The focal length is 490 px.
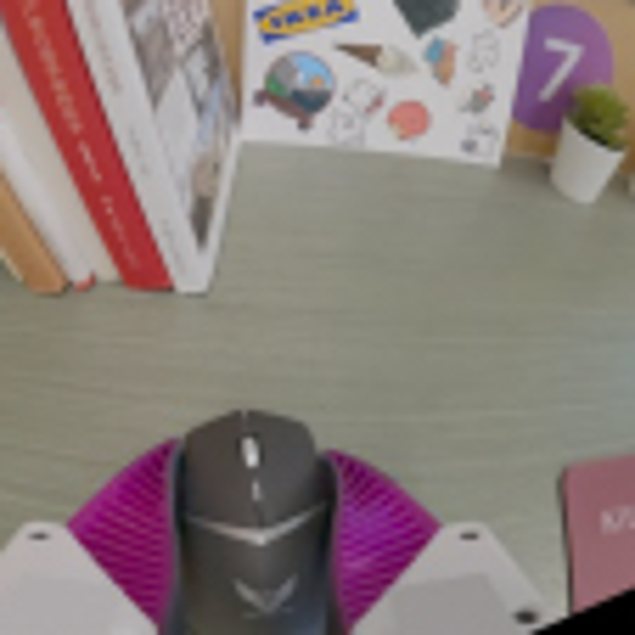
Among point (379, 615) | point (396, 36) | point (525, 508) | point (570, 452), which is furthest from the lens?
point (396, 36)

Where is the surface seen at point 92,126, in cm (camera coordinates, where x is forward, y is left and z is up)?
(17.5, 9.1, 7.8)

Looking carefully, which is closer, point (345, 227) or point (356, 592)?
point (356, 592)

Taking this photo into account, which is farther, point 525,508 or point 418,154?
point 418,154

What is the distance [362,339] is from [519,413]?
93 mm

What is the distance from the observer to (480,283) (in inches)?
11.48

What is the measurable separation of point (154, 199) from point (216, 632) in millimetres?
177

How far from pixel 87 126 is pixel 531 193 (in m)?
0.33

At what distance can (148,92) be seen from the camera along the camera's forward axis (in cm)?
17.9

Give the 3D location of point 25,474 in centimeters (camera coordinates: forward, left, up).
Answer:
(18.5, 12.7, -7.5)

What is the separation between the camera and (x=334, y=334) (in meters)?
0.26

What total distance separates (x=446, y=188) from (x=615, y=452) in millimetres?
221

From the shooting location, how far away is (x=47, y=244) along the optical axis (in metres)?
0.22

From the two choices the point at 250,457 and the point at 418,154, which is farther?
the point at 418,154

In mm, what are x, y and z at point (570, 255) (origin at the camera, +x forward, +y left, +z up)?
(319, -184, 39)

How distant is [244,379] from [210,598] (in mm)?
124

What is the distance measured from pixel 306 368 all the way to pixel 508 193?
225 millimetres

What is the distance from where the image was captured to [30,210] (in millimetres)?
204

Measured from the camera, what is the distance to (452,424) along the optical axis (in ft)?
0.76

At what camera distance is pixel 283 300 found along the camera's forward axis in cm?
26.6

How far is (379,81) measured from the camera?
0.33 m

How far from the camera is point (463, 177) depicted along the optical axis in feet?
1.18

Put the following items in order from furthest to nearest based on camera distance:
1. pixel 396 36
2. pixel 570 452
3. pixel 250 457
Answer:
pixel 396 36, pixel 570 452, pixel 250 457
